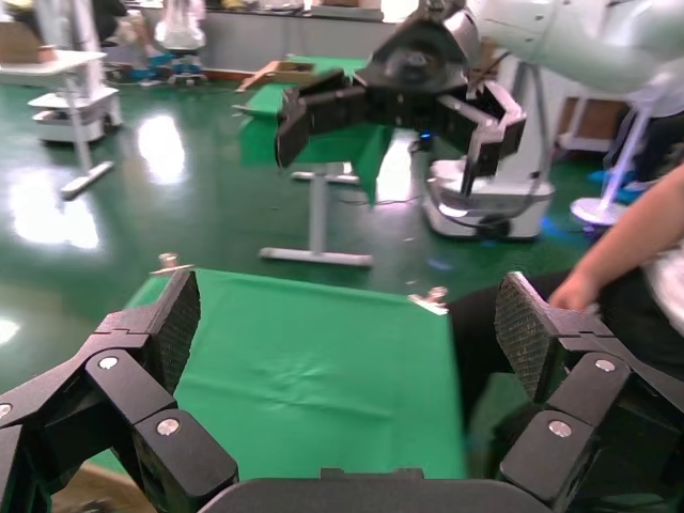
[INFO] distance camera to the spot at pixel (338, 196) (metres): 2.97
[INFO] distance from camera to the spot at pixel (217, 109) (metres): 4.39
[INFO] the spot at pixel (426, 245) range from camera (metres): 2.55
[INFO] range the spot at pixel (217, 109) to the spot at pixel (338, 196) (metres): 2.10
[INFO] the spot at pixel (301, 34) depth estimate (metres): 4.86
